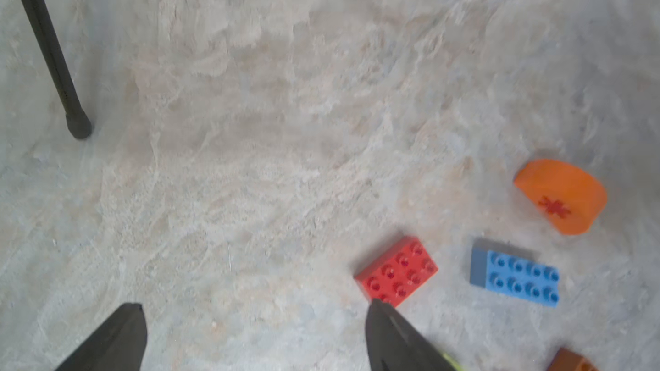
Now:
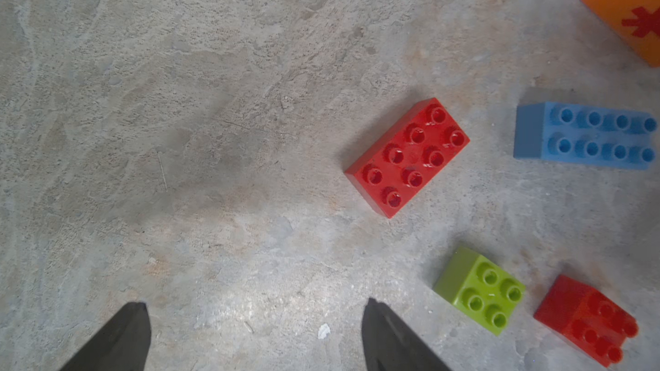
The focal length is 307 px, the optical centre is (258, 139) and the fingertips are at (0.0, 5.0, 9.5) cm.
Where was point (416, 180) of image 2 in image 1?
[402, 292]
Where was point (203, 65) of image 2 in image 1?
[266, 189]
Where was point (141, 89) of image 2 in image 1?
[223, 199]
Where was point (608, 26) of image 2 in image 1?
[531, 202]
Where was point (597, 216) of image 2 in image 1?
[528, 336]
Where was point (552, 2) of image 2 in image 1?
[494, 181]
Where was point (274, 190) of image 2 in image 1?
[304, 283]
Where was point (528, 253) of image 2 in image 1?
[480, 358]
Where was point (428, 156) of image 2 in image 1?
[411, 276]
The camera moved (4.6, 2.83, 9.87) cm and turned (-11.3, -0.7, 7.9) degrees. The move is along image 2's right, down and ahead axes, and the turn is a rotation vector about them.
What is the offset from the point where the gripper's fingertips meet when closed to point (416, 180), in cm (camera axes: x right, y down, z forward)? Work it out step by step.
Same point in image 1: (402, 292)
Lens distortion: small, but non-square pixels can throw off triangulation
Depth by eye: about 17.0 cm
Right of the camera: about 8.8 cm
Down from the camera: about 2.1 cm
From the fingertips = (right, down, depth) - fingertips = (8.8, 2.1, 17.0) - (0.0, 5.0, 9.5) = (8.8, -2.9, 7.5) cm
If I closed now, would that point be between the fingertips? no
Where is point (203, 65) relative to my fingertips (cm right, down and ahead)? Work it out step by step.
Same point in image 1: (266, 189)
Lens distortion: small
Without the rotation = (266, 189) rotated by (11.3, 0.7, -7.9) degrees = (272, 126)
Parallax in x = 272 - 203 = 69 px
Pixels from centre = 272 - 258 = 14 px
Depth = (focal length * move right - pixels from centre * move ahead) / parallax = (307 * 4.6 - 14 * 9.87) / 69 = (1412.2 - 138.18) / 69 = 1274.02 / 69 = 18.5 cm
Right of the camera: about -3.3 cm
Down from the camera: about -4.1 cm
From the fingertips = (right, down, depth) - fingertips = (-3.3, -4.1, 18.5) - (0.0, 5.0, 9.5) = (-3.3, -9.1, 9.0) cm
If I closed now, would that point be between the fingertips? no
